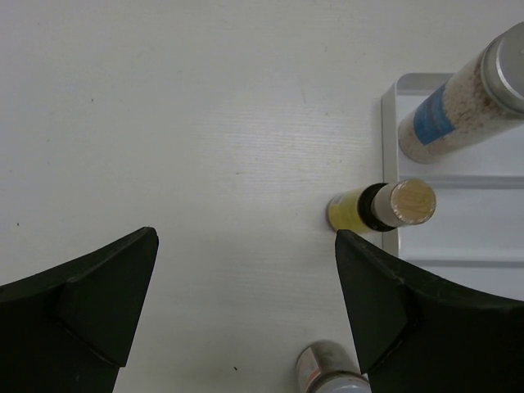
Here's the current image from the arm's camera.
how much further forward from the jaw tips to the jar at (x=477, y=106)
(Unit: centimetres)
10.9 cm

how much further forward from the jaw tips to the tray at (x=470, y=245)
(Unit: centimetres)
9.2 cm

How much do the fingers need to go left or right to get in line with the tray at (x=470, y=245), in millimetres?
226 mm right

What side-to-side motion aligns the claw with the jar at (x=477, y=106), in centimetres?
15.8 cm right

